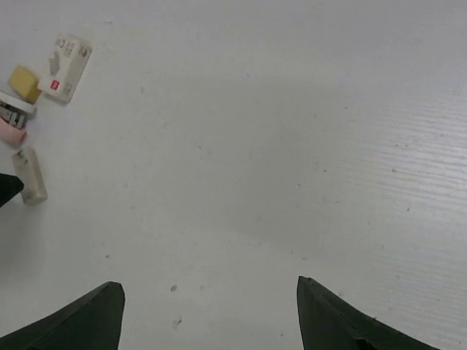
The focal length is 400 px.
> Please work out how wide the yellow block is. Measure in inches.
1
